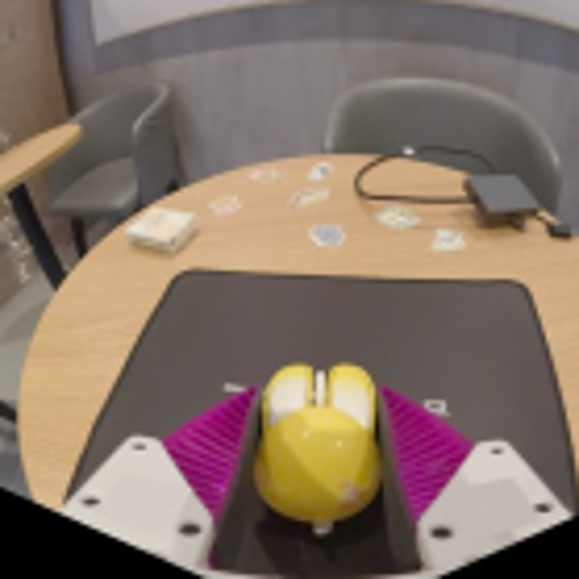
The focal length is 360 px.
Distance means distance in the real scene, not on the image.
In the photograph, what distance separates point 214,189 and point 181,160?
1365 mm

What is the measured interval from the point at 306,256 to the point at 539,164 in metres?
0.762

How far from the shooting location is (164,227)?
351 millimetres

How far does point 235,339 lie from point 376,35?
121.2 centimetres

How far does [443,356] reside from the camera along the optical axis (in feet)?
0.729

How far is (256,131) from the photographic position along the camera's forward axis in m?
1.413

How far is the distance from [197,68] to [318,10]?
0.566m

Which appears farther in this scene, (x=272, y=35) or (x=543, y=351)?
(x=272, y=35)

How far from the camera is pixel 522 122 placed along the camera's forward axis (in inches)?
29.59

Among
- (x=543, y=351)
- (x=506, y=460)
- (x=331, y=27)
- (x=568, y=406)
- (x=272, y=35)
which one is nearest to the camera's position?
(x=506, y=460)

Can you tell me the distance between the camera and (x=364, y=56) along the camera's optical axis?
1.067 metres

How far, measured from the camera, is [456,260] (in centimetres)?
29.4

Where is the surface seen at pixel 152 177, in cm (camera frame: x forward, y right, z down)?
(128.8, -53.7, -42.1)

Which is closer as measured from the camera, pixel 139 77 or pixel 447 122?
pixel 447 122

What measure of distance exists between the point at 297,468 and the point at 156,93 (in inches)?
64.22

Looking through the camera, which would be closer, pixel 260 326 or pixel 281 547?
pixel 281 547

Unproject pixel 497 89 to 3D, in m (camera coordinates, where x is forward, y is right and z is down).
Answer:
(0.975, 0.717, -0.691)

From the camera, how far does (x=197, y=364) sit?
242mm

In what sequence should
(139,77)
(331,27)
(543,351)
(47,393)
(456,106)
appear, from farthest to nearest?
(139,77) > (331,27) > (456,106) > (47,393) > (543,351)

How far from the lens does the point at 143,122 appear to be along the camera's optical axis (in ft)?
3.708

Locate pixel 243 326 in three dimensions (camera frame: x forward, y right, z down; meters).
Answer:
(0.264, -0.034, 0.027)

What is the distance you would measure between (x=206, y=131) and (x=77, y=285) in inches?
53.48

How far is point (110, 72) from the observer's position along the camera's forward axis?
1.398 m
